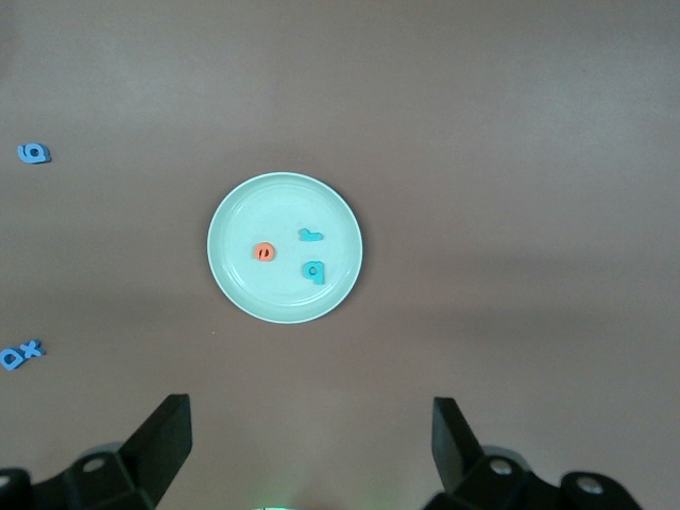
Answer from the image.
> Side offset from my fingertips to the round pale mint-green shallow plate at x=270, y=207?
Looks like 79 millimetres left.
> Determine the axial distance between the fingertips and the round pale mint-green shallow plate at x=270, y=207.
383 millimetres along the approach axis.
